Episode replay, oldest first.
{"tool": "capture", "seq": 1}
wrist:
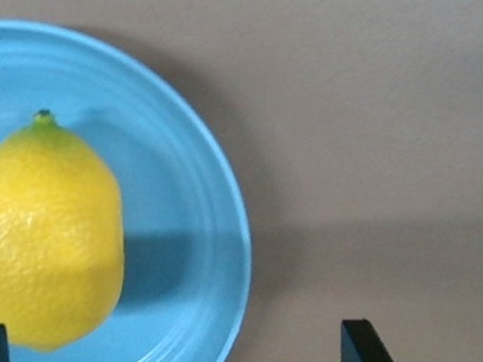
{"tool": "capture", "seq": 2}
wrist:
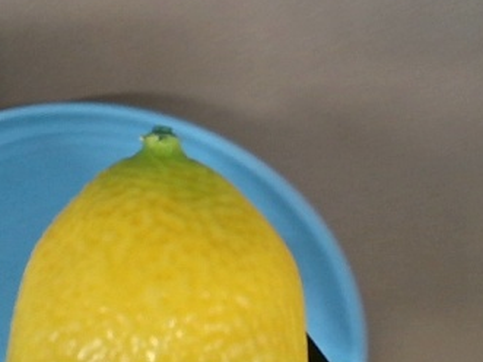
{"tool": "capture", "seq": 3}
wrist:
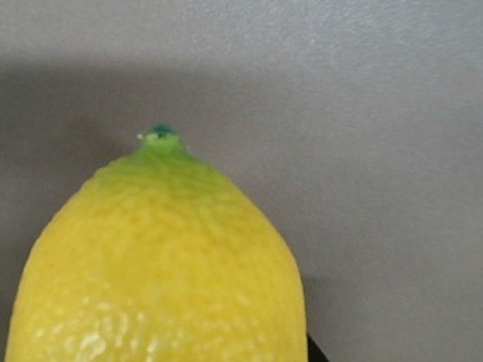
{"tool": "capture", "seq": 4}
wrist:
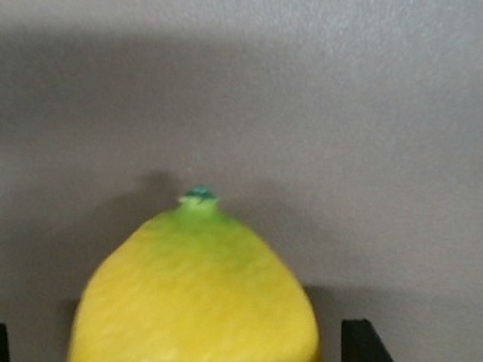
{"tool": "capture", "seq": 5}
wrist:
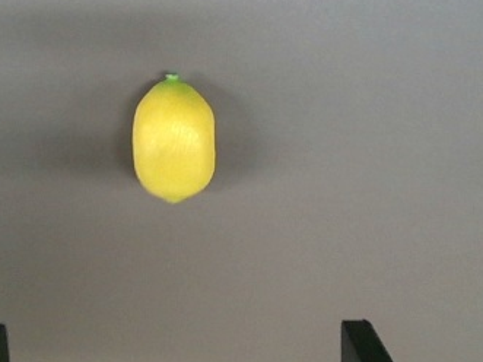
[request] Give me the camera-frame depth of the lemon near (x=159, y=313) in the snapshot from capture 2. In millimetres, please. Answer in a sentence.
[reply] The distance between the lens and the lemon near (x=159, y=313) in the snapshot from capture 2 is 98 mm.
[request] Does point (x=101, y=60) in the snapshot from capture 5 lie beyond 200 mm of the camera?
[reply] yes
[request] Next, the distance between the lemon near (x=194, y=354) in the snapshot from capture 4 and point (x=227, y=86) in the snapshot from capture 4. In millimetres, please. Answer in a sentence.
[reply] distance from the lemon near (x=194, y=354) in the snapshot from capture 4 to point (x=227, y=86) in the snapshot from capture 4 is roughly 69 mm
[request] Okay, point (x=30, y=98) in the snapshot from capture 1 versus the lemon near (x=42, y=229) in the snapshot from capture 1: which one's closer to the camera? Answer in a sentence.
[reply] From the camera's viewpoint, the closer of point (x=30, y=98) in the snapshot from capture 1 and the lemon near (x=42, y=229) in the snapshot from capture 1 is the lemon near (x=42, y=229) in the snapshot from capture 1.
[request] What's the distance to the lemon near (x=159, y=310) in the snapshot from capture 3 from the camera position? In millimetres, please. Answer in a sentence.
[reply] The lemon near (x=159, y=310) in the snapshot from capture 3 is at a depth of 96 mm.
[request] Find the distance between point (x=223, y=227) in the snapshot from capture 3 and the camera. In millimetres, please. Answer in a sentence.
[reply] The depth of point (x=223, y=227) in the snapshot from capture 3 is 110 mm.
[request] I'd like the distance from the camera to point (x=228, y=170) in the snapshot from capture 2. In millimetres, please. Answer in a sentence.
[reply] The range from the camera to point (x=228, y=170) in the snapshot from capture 2 is 189 mm.
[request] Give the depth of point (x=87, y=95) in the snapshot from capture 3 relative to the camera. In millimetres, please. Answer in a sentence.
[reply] By my estimate, point (x=87, y=95) in the snapshot from capture 3 is 167 mm from the camera.
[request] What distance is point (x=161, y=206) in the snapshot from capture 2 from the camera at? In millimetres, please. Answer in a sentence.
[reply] Point (x=161, y=206) in the snapshot from capture 2 sits 108 mm from the camera.
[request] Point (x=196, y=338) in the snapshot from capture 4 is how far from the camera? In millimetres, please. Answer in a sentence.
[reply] From where the picture was taken, point (x=196, y=338) in the snapshot from capture 4 is about 114 mm away.
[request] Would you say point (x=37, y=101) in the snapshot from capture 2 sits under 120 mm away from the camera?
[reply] no
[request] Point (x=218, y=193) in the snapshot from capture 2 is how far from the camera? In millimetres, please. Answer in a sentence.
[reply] The distance between the lens and point (x=218, y=193) in the snapshot from capture 2 is 115 mm.
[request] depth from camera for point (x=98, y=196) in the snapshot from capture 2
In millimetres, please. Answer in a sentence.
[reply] From the lens, point (x=98, y=196) in the snapshot from capture 2 is about 113 mm away.
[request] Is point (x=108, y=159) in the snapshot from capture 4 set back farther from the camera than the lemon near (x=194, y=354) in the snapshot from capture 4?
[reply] yes
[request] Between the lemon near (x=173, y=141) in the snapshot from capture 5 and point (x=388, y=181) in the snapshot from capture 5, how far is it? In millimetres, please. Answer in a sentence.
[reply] The straight-line distance between point (x=388, y=181) in the snapshot from capture 5 and the lemon near (x=173, y=141) in the snapshot from capture 5 is 183 mm.
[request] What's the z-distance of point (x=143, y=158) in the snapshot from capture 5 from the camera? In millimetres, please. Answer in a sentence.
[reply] Point (x=143, y=158) in the snapshot from capture 5 lies at roughly 391 mm from the camera.
